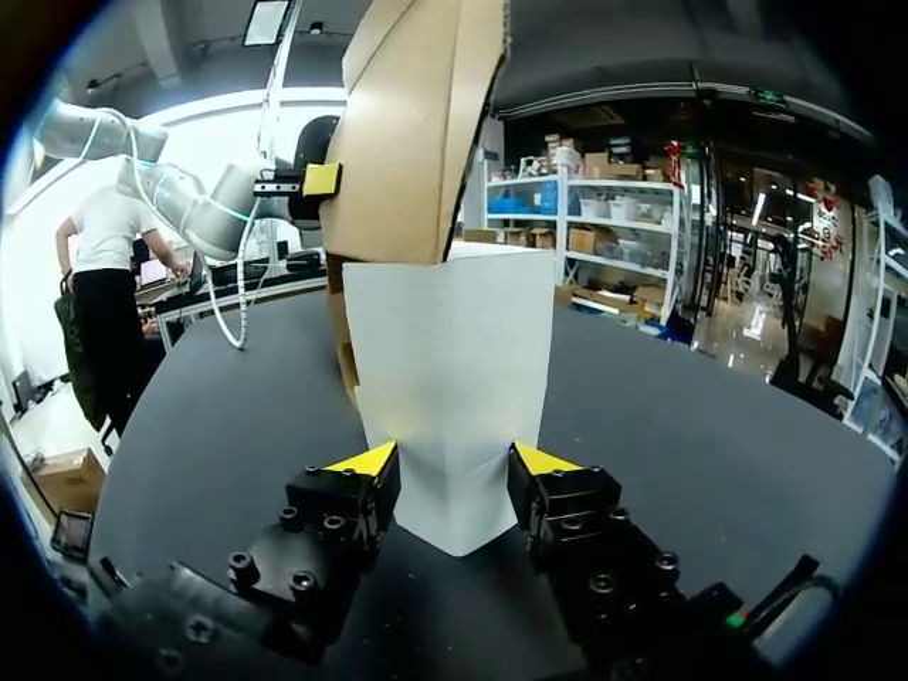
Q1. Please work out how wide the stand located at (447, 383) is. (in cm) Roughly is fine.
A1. Looks like 7 centimeters.

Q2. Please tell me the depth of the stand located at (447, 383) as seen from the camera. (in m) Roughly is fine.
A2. 0.08 meters.

